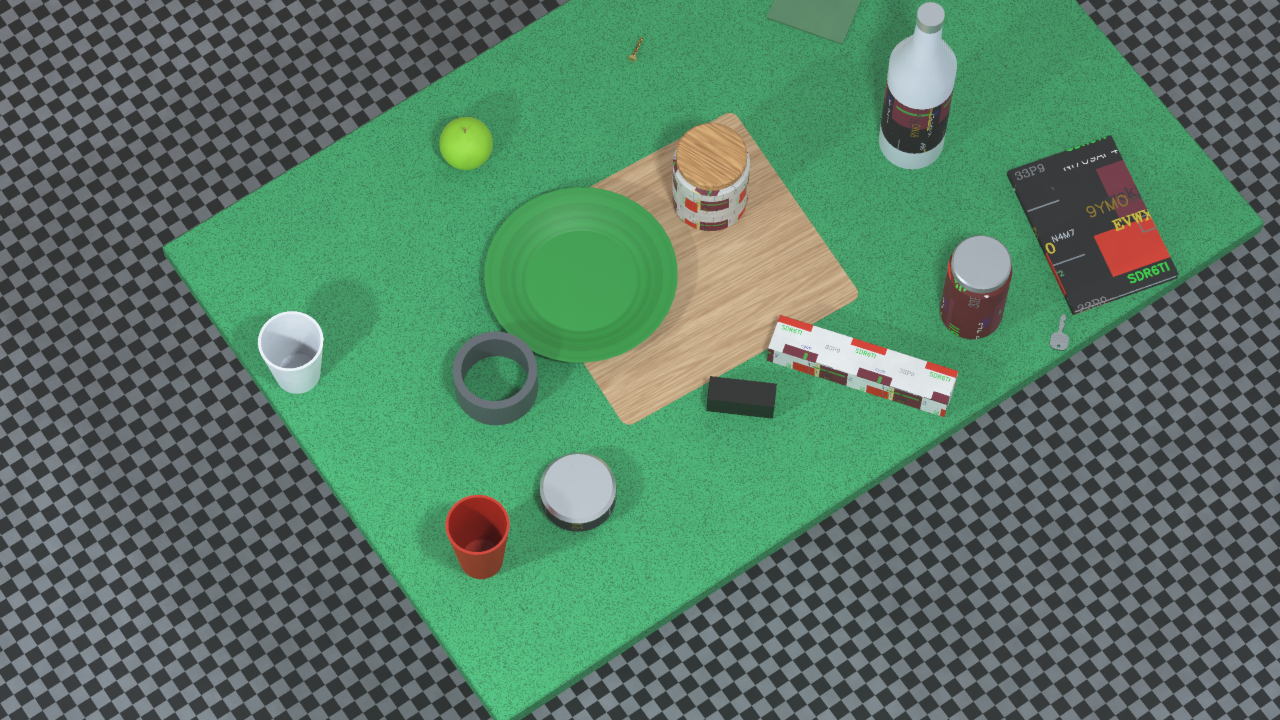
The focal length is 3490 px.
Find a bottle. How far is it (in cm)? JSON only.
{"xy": [918, 93], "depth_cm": 390.4}
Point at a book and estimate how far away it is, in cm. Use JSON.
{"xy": [1092, 225], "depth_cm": 403.4}
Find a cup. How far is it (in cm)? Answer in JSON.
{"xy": [292, 350], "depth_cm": 396.9}
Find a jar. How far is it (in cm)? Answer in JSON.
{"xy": [710, 177], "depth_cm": 393.9}
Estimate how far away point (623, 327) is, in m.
3.983
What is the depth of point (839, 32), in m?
4.143
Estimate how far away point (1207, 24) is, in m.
5.138
